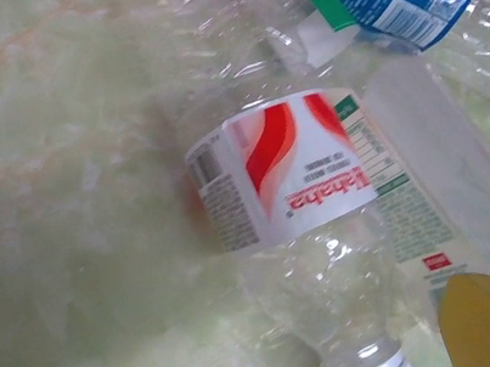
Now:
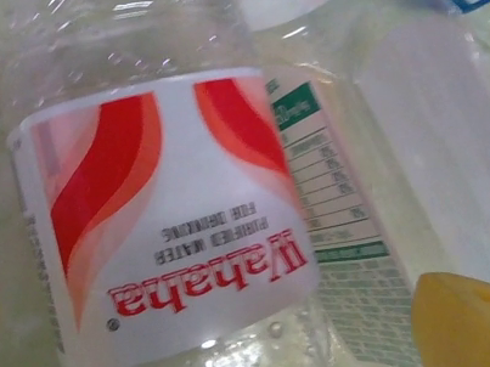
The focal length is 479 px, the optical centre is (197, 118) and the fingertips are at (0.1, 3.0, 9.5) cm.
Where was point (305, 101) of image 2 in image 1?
[349, 105]
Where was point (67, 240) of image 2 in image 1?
[257, 178]
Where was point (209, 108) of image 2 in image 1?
[312, 108]
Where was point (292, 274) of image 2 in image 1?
[366, 187]
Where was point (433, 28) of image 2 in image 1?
[407, 62]
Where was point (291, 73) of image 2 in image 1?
[338, 90]
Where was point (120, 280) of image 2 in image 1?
[290, 191]
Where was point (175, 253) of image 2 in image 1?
[312, 176]
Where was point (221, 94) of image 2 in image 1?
[315, 101]
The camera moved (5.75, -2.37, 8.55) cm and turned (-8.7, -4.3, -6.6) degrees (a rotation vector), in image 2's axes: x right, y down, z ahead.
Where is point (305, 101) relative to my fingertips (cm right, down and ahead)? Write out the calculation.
Same point in image 1: (349, 105)
Lens distortion: small
With the camera's turn undone = (349, 105) rotated by (8.7, 4.3, 6.6) degrees = (397, 51)
Shift in x = 397 - 305 = 92 px
Pixels from centre = 397 - 197 = 200 px
Depth = (focal length * move right - pixels from centre * move ahead) / shift = (479 * 5.75 - 200 * 8.55) / 92 = (2754.25 - 1710) / 92 = 1044.25 / 92 = 11.4 cm
Right of the camera = (x - centre x) * depth / focal length = (305 - 197) * 11.4 / 479 = 2.6 cm
Down from the camera = (y - centre y) * depth / focal length = (101 - 118) * 11.4 / 479 = -0.4 cm
Offset = (right, down, depth) - fingertips = (2.6, -0.4, 11.4) - (0.1, 3.0, 9.5) = (2.5, -3.4, 1.9) cm
Between the fingers? no
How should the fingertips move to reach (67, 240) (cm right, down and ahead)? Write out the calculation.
Same point in image 1: (257, 178)
Lens distortion: small
With the camera's turn undone = (257, 178) rotated by (8.7, 4.3, 6.6) degrees = (290, 114)
Shift in x = 290 - 67 = 223 px
Pixels from centre = 290 - 197 = 93 px
Depth = (focal length * move right - pixels from centre * move ahead) / shift = (479 * 5.75 - 93 * 8.55) / 223 = (2754.25 - 795.15) / 223 = 1959.1 / 223 = 8.8 cm
Right of the camera = (x - centre x) * depth / focal length = (67 - 197) * 8.8 / 479 = -2.4 cm
Down from the camera = (y - centre y) * depth / focal length = (240 - 118) * 8.8 / 479 = 2.2 cm
Offset = (right, down, depth) - fingertips = (-2.4, 2.2, 8.8) - (0.1, 3.0, 9.5) = (-2.5, -0.8, -0.7) cm
Between the fingers? maybe
